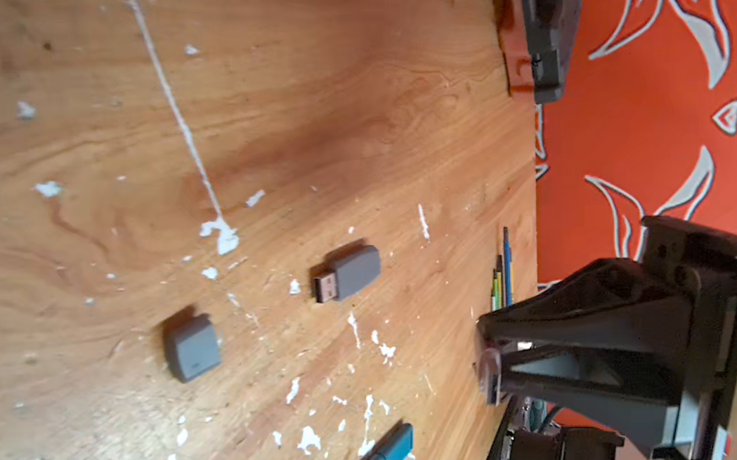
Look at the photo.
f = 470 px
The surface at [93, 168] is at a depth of 14.8 cm.
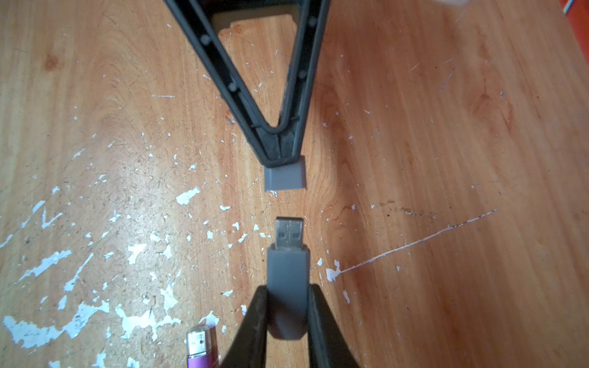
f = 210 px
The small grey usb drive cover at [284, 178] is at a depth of 9.0 cm.
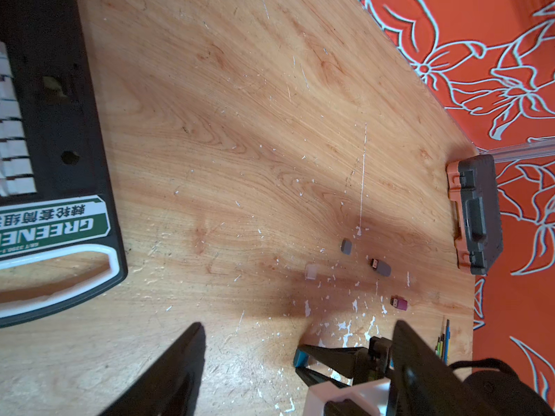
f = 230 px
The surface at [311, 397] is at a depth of 18.9 cm.
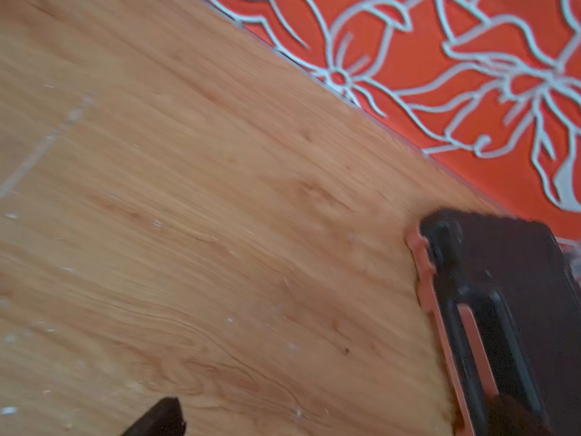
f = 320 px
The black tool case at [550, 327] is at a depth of 28.7 cm.
